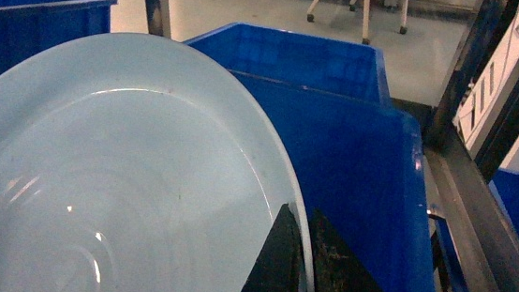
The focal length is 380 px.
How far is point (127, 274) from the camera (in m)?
0.117
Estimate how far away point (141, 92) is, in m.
0.137
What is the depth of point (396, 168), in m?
0.323
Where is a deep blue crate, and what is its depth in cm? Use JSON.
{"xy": [313, 62], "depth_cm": 82.7}
